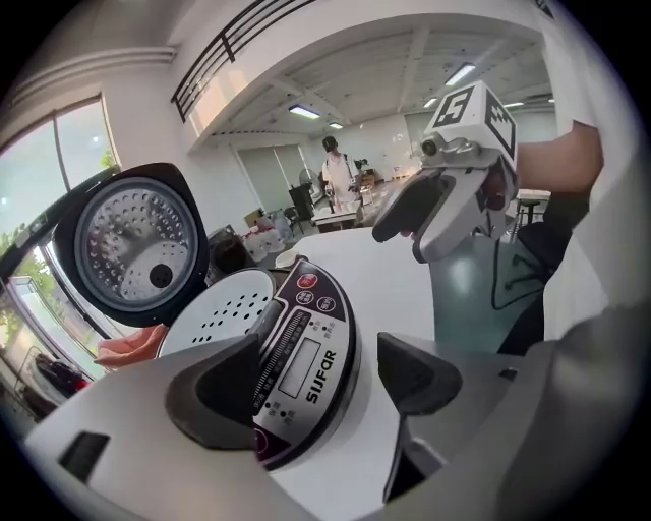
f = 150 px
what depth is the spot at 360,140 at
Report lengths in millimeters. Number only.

4778

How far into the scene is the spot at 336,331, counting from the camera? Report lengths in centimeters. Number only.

11

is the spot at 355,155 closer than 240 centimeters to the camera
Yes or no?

no

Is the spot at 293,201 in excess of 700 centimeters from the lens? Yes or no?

no

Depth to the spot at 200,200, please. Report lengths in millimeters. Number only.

2309

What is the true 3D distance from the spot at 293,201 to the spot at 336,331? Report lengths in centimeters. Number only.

479

